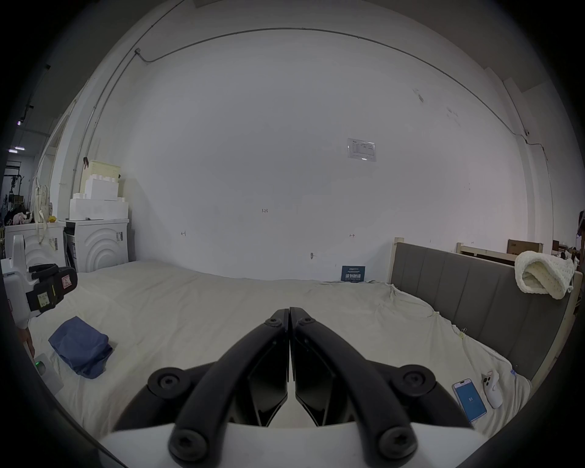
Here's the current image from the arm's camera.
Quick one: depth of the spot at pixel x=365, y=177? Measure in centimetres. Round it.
approximately 113 centimetres
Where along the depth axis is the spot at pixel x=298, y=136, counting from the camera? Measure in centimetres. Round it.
approximately 112 centimetres
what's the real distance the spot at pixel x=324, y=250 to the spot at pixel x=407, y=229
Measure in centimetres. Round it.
approximately 69 centimetres
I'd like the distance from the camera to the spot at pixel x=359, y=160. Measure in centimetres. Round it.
approximately 112 centimetres
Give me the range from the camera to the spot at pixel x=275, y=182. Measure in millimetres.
approximately 1141 millimetres
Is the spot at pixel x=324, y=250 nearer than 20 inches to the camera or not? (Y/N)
N
